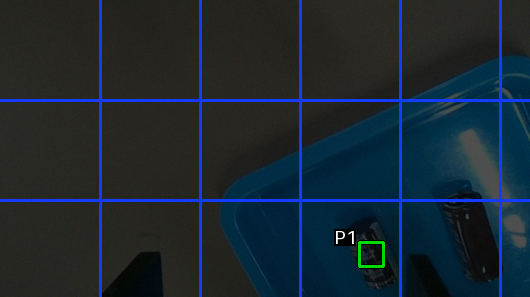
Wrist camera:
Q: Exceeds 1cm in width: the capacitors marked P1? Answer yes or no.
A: yes
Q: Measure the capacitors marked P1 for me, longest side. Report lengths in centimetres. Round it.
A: around 5cm
